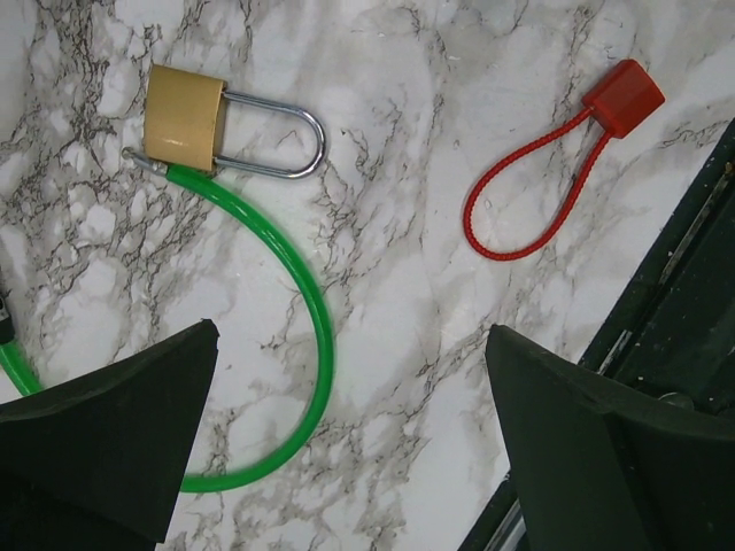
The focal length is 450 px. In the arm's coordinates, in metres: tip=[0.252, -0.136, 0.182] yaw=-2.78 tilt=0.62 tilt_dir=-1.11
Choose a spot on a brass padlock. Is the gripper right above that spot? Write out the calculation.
Brass padlock: at (185, 102)
Where the gripper would land: (379, 246)
Offset right in the image: about -0.119 m
Offset up in the image: about 0.093 m
Image right, in the arm's axes = (cos(yaw), sin(yaw)) = (cos(-2.78), sin(-2.78)) = (-0.935, -0.354)
Image up, in the arm's axes = (-sin(yaw), cos(yaw)) = (0.354, -0.935)
Move = offset right * image right + offset up * image up = -0.119 * (-0.935, -0.354) + 0.093 * (0.354, -0.935) = (0.144, -0.045) m
Target = tip + move = (0.252, -0.136) + (0.144, -0.045) = (0.396, -0.181) m
Distance to move = sqrt(0.144^2 + (-0.045)^2) = 0.151 m
Lined up (within 0.02 m)? 0.151 >= 0.02, so no
